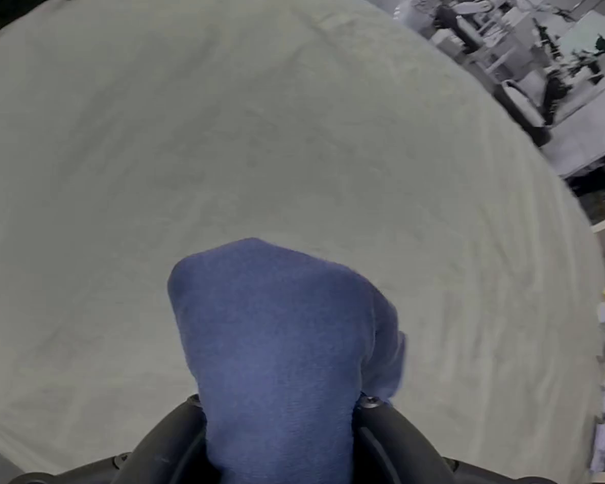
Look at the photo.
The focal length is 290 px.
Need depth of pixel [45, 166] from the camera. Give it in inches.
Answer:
7.9
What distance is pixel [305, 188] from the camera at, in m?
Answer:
0.303
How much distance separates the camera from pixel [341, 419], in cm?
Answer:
7.7
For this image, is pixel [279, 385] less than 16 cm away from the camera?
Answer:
yes
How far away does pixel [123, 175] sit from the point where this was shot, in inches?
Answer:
9.1
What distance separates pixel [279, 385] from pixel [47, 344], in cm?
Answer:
20.7
